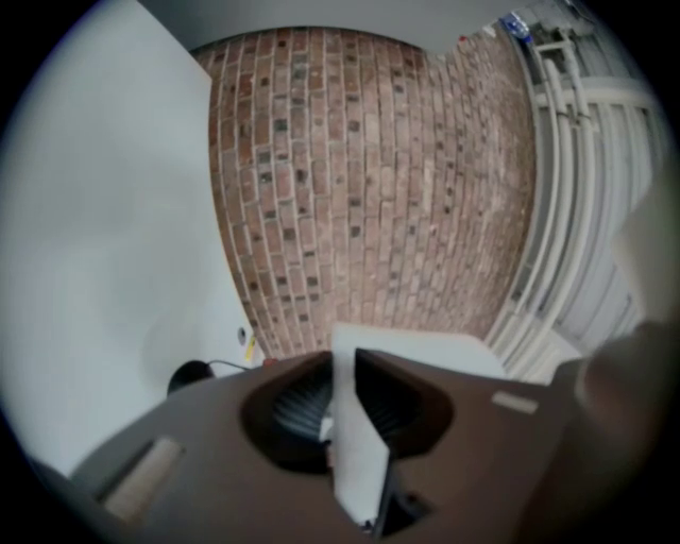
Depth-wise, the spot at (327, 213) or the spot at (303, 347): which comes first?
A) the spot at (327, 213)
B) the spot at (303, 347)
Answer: A)
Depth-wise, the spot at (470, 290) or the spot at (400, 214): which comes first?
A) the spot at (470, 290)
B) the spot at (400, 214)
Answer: B)
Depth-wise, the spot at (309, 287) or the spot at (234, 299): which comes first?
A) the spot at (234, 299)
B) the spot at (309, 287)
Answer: A)
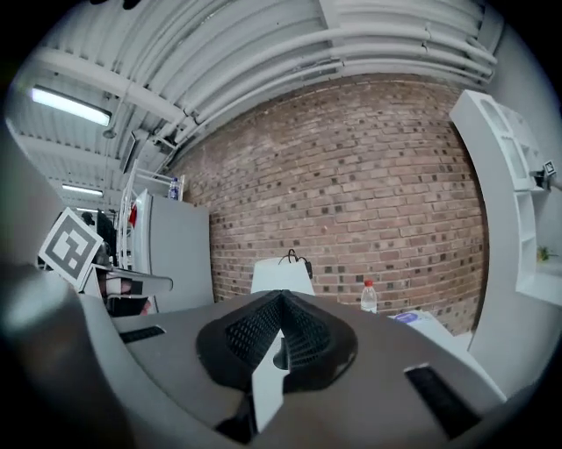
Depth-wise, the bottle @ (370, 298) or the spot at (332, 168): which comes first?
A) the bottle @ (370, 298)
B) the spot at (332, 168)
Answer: A)
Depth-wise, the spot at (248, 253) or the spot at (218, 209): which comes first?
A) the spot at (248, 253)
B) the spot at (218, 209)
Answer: A)
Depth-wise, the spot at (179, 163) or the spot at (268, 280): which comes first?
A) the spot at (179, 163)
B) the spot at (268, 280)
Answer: B)
